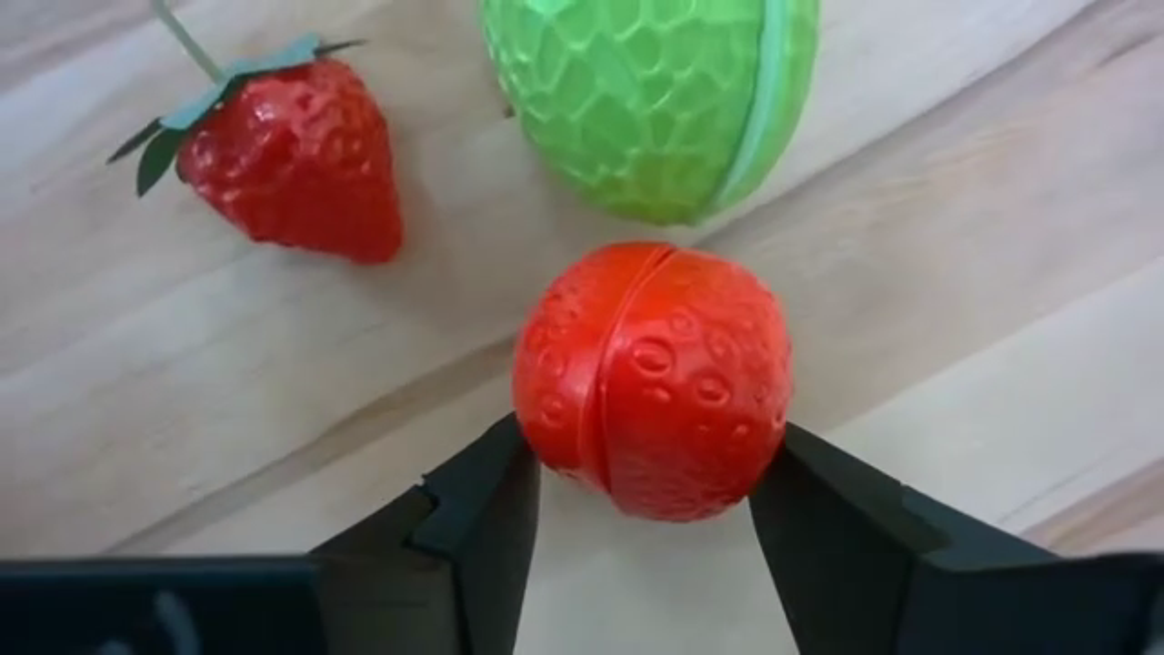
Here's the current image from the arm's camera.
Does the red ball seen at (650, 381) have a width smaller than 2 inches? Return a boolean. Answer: true
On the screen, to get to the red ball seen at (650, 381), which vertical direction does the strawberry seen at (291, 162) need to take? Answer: down
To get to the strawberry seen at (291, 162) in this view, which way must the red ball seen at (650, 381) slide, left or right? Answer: left
